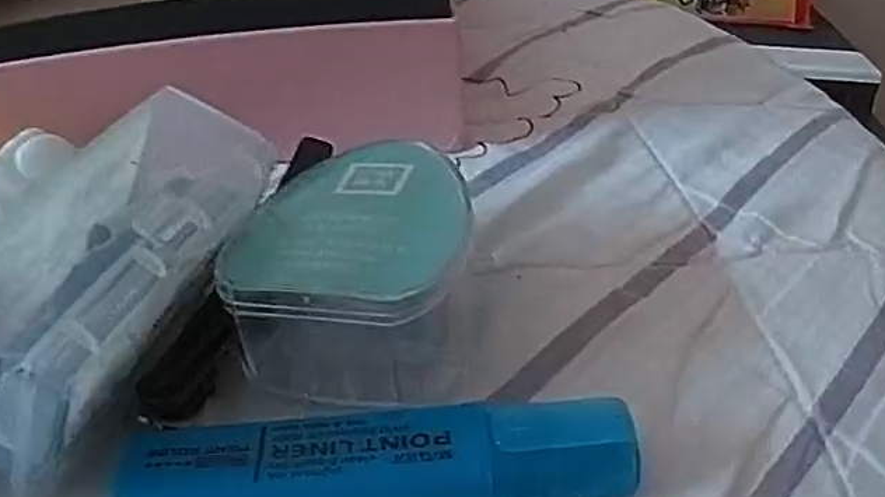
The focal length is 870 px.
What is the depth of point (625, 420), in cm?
16.0
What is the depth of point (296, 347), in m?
0.182
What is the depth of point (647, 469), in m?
0.167
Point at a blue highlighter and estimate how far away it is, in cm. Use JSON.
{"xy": [377, 465], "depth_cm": 15.9}
